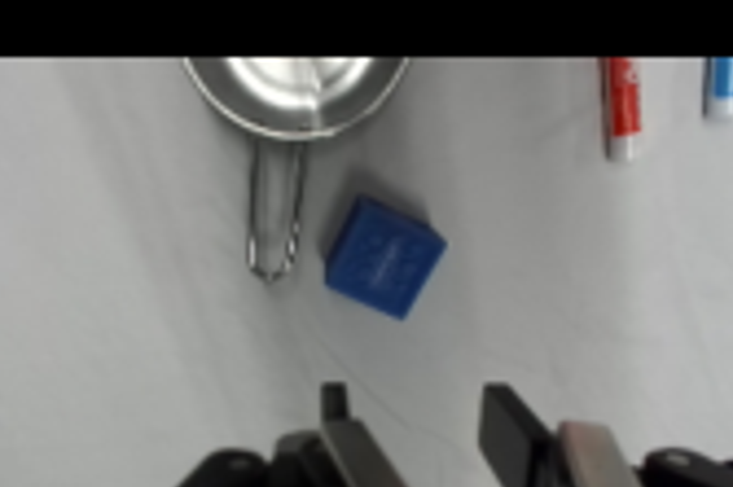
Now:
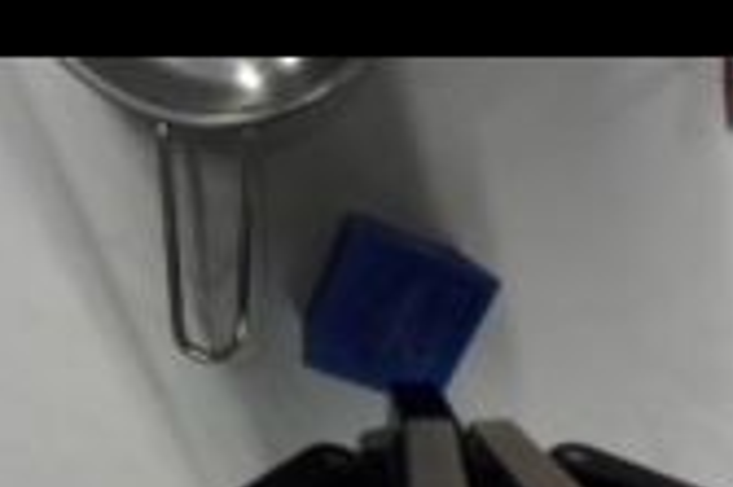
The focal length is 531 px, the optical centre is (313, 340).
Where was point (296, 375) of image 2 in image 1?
[316, 294]
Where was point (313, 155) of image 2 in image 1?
[341, 156]
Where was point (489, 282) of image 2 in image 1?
[440, 243]
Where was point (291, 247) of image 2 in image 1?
[322, 214]
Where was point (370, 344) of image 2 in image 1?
[366, 276]
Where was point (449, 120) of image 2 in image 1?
[429, 141]
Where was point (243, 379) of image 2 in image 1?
[282, 299]
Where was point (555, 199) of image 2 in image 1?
[493, 196]
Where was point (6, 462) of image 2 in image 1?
[120, 344]
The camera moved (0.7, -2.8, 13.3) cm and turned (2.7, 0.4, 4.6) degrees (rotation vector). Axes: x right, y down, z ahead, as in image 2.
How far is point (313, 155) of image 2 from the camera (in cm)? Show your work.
In image 1: (341, 156)
Lens distortion: small
Without the rotation = (341, 156) rotated by (-2.7, -0.4, -4.6) degrees = (323, 182)
Parallax in y = 182 − 155 = 27 px
Pixels from centre = 182 − 340 = -158 px
Depth = (focal length × move down − pixels from centre × move ahead) / parallax = (531 × (-2.8) − (-158) × 13.3) / 27 = (-1486.8 − (-2101.4)) / 27 = 614.6 / 27 = 22.8 cm
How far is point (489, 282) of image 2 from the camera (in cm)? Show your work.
In image 1: (440, 243)
Lens distortion: small
Without the rotation = (440, 243) rotated by (-2.7, -0.4, -4.6) degrees = (428, 259)
Parallax in x = 428 − 489 = -61 px
Pixels from centre = 428 − 313 = 115 px
Depth = (focal length × move right − pixels from centre × move ahead) / parallax = (531 × 0.7 − 115 × 13.3) / (-61) = (371.7 − 1529.5) / (-61) = -1157.8 / (-61) = 19.0 cm
